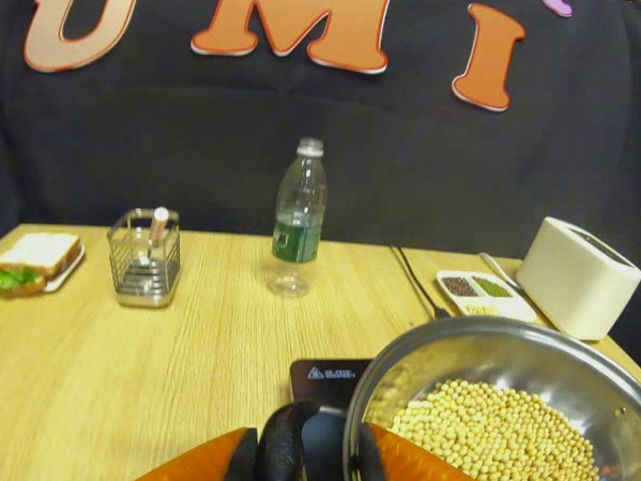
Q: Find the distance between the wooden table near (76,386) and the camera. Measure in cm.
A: 22.6 cm
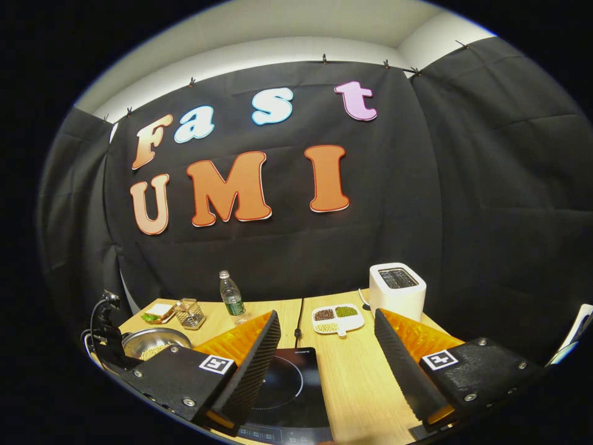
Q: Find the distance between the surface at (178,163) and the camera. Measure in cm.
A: 75.2 cm
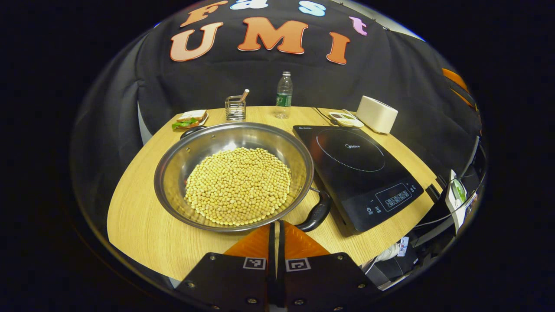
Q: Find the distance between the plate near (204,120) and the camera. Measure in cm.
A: 48.9 cm
